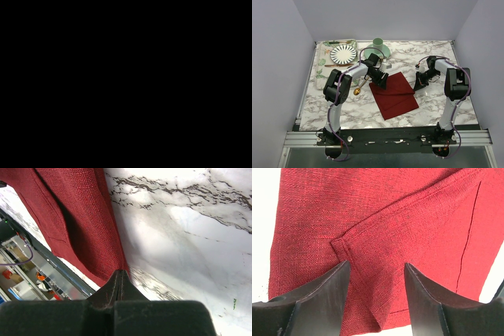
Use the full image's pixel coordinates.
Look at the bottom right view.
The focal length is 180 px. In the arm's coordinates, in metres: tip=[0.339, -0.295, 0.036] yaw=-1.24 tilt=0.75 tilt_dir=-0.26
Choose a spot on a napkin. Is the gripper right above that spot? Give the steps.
Napkin: at (394, 201)
Spot straight below the gripper: (370, 263)
Gap right in the image ≈ 0.025 m
Gap up in the image ≈ 0.053 m
Image right, in the arm's axes = (cos(yaw), sin(yaw)) = (cos(-1.24), sin(-1.24)) = (0.325, -0.946)
Image up, in the arm's axes = (-sin(yaw), cos(yaw)) = (0.946, 0.325)
Move = gap right * image right + gap up * image up = 0.025 * (0.325, -0.946) + 0.053 * (0.946, 0.325) = (0.058, -0.006) m
Target = tip + move = (0.339, -0.295) + (0.058, -0.006) = (0.397, -0.301) m
Length of the move = sqrt(0.058^2 + (-0.006)^2) = 0.058 m
Lined up (within 0.02 m)? 0.058 >= 0.02, so no
